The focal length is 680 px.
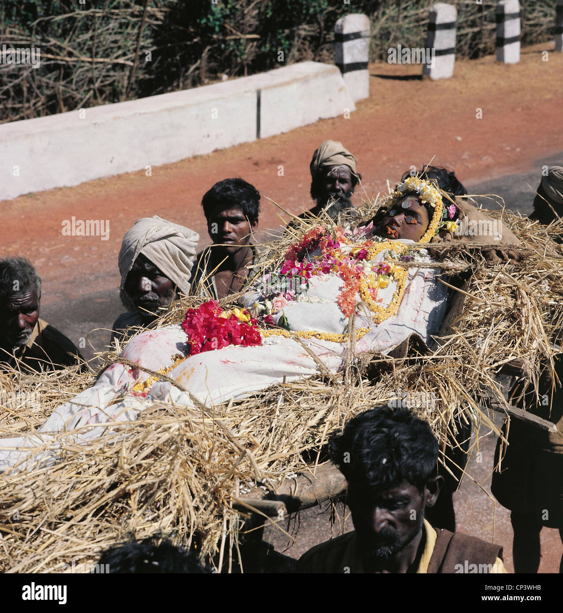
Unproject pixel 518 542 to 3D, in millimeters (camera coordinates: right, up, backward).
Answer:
(1399, -1395, -3990)

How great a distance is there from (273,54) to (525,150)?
5168 mm

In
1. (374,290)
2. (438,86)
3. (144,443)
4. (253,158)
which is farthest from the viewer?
(438,86)

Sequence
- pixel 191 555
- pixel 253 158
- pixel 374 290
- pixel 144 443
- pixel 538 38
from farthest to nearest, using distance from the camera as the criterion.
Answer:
pixel 538 38, pixel 253 158, pixel 374 290, pixel 144 443, pixel 191 555

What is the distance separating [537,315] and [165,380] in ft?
6.29

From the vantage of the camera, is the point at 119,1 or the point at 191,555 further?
the point at 119,1

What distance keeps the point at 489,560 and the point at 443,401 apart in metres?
0.96

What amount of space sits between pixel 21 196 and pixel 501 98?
8.76 meters

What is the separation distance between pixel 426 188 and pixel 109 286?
4.30 meters

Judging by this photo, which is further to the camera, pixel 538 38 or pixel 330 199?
pixel 538 38

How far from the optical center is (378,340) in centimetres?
366

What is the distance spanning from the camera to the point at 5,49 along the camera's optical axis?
10234mm

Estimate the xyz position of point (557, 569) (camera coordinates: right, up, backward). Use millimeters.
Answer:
(1764, -1675, -4309)

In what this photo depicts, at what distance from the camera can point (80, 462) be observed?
8.88ft

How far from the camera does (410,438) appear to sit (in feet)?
7.55

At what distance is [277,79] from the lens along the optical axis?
1084 cm

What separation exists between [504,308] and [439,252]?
1.80ft

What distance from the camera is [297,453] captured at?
3.00 m

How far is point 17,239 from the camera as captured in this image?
8.05m

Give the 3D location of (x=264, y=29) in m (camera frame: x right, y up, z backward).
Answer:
(-0.32, 5.21, -12.71)

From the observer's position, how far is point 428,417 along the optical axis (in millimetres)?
3094

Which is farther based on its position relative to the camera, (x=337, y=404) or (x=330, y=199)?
(x=330, y=199)

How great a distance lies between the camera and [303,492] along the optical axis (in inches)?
109
